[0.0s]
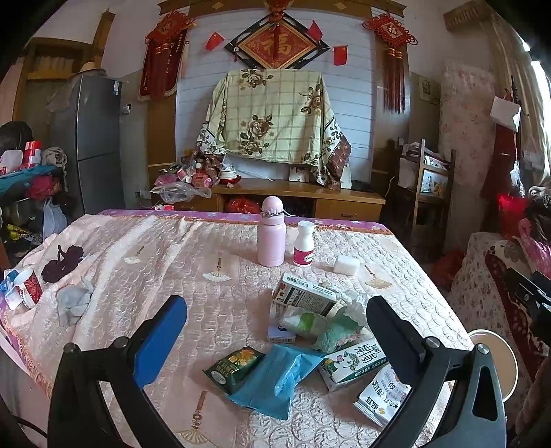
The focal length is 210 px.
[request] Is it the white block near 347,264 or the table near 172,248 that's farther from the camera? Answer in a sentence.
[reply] Of the white block near 347,264 and the table near 172,248, the camera is farther from the table.
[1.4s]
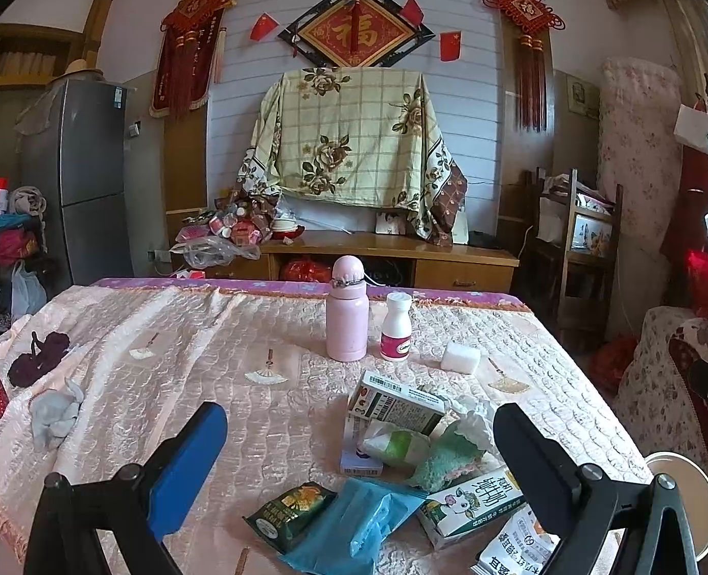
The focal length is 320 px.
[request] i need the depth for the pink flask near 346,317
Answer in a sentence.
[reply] From where the picture was taken, the pink flask near 346,317 is about 1.6 ft away.
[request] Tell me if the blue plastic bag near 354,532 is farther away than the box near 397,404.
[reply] no
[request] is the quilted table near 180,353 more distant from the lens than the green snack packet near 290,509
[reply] yes
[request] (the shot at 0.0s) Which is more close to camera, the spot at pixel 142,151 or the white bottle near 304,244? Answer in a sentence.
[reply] Checking the spot at pixel 142,151 against the white bottle near 304,244, the one with less depth is the white bottle near 304,244.
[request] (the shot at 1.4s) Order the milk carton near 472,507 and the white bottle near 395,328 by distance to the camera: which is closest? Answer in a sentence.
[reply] Out of the milk carton near 472,507 and the white bottle near 395,328, closest to the camera is the milk carton.
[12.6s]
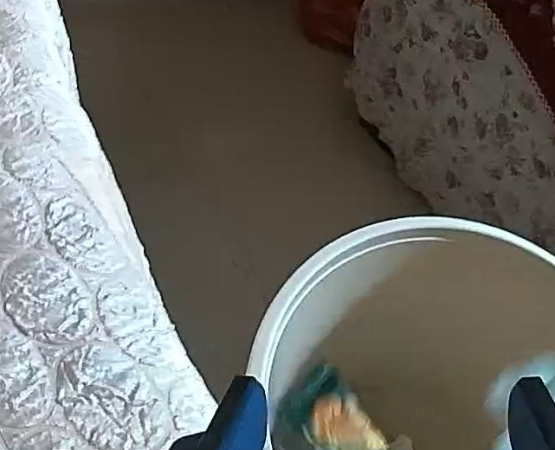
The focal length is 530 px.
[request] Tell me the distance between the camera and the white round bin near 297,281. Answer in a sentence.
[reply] In camera coordinates, the white round bin near 297,281 has a depth of 1.0 ft.
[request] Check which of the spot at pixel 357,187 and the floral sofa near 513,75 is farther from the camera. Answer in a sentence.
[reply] When the spot at pixel 357,187 and the floral sofa near 513,75 are compared by camera distance, the farther is the spot at pixel 357,187.
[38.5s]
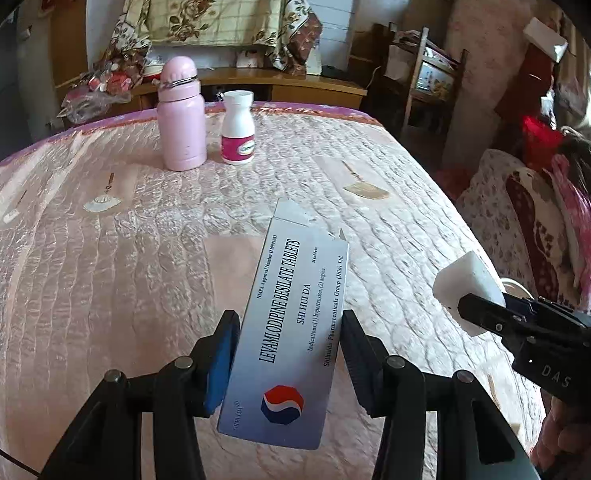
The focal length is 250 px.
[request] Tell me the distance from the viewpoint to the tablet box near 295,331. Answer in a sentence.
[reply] The picture puts the tablet box near 295,331 at a depth of 0.3 ft.
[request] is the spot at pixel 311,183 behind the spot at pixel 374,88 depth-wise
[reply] no
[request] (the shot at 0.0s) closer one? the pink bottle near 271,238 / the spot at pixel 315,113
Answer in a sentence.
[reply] The pink bottle near 271,238 and the spot at pixel 315,113 differ in depth, and the closer of them is the pink bottle near 271,238.
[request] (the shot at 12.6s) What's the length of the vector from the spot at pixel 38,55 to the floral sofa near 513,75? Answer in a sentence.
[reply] The 3D distance between the spot at pixel 38,55 and the floral sofa near 513,75 comes to 1.7 ft.
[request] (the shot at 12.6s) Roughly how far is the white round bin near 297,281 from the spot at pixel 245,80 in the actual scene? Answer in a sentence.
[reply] The straight-line distance between the white round bin near 297,281 and the spot at pixel 245,80 is 2.6 ft.
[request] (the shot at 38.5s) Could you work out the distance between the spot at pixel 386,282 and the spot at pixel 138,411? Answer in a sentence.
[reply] Measured point to point, the spot at pixel 386,282 and the spot at pixel 138,411 are 0.8 ft apart.
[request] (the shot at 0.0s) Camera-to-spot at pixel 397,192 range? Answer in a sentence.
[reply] Looking through the camera, the spot at pixel 397,192 is about 4.8 ft away.
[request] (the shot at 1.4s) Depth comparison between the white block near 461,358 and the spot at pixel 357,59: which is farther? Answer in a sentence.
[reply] For the white block near 461,358 versus the spot at pixel 357,59, the deeper object is the spot at pixel 357,59.
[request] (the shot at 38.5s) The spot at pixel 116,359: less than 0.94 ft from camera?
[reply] yes
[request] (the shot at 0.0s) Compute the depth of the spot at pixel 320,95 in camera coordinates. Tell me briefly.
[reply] The spot at pixel 320,95 sits 4.3 ft from the camera.
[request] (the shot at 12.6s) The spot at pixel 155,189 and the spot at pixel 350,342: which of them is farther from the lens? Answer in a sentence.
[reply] From the camera's viewpoint, the farther of the spot at pixel 155,189 and the spot at pixel 350,342 is the spot at pixel 155,189.
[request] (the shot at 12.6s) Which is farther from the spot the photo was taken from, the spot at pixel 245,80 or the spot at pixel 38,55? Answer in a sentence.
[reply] Comparing how far the spot at pixel 245,80 and the spot at pixel 38,55 are from the camera, the farther is the spot at pixel 245,80.
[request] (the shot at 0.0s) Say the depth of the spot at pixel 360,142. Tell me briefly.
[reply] The spot at pixel 360,142 sits 5.2 ft from the camera.
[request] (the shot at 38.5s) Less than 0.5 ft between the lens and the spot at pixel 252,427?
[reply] yes
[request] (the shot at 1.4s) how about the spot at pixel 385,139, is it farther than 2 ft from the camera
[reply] yes
